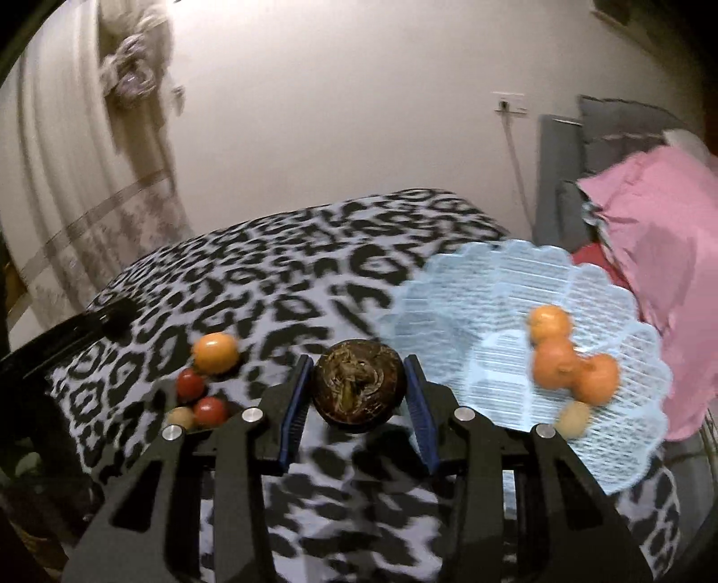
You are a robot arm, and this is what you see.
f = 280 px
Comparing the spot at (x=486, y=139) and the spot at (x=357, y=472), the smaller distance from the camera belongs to the spot at (x=357, y=472).
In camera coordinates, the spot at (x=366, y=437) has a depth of 16.8cm.
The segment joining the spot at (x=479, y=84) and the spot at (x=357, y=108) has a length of 52.5cm.
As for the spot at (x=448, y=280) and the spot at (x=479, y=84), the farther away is the spot at (x=479, y=84).
